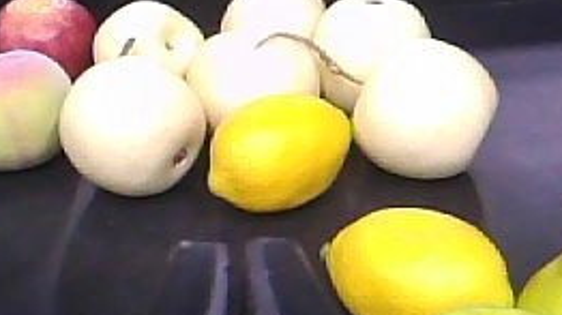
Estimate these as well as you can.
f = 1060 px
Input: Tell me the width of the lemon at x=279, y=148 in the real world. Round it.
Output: About 8 centimeters.
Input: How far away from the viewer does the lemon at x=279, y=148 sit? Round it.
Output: 59 centimeters from the camera.
